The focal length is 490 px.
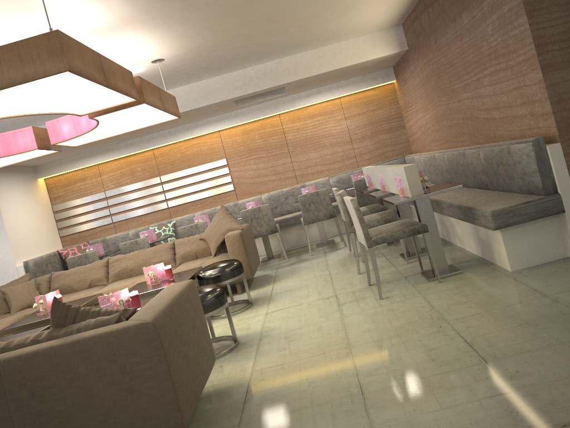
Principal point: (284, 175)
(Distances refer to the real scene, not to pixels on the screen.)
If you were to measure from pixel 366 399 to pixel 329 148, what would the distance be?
557 cm

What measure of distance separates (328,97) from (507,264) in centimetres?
440

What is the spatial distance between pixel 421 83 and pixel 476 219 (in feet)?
9.50

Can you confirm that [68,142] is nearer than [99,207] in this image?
Yes

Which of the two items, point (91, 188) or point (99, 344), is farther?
point (91, 188)

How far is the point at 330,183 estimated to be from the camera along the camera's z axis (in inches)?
291

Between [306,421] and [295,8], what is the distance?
352 centimetres

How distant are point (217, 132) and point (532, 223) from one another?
5.14 m

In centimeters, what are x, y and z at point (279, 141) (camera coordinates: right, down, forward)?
(-9, -52, 759)

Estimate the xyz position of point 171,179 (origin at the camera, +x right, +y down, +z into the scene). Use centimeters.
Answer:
(-177, 7, 765)

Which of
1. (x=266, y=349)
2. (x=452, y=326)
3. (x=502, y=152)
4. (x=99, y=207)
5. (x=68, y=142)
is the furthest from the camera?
(x=99, y=207)

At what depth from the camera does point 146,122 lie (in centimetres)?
482

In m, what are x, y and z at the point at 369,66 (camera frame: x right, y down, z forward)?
(1.16, -1.49, 6.71)

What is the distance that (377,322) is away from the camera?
3.13 meters

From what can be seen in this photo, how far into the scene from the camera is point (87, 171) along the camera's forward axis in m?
7.70

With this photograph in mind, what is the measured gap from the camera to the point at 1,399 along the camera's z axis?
205 centimetres

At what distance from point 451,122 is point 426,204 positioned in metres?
1.92

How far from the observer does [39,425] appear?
6.72 ft

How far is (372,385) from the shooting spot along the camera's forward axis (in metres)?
2.30

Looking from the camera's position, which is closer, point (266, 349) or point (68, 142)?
point (266, 349)

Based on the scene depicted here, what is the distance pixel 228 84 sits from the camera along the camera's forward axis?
20.7 feet

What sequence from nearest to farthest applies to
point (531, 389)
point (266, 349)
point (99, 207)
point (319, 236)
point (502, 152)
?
1. point (531, 389)
2. point (266, 349)
3. point (502, 152)
4. point (319, 236)
5. point (99, 207)

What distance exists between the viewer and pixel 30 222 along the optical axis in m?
7.03
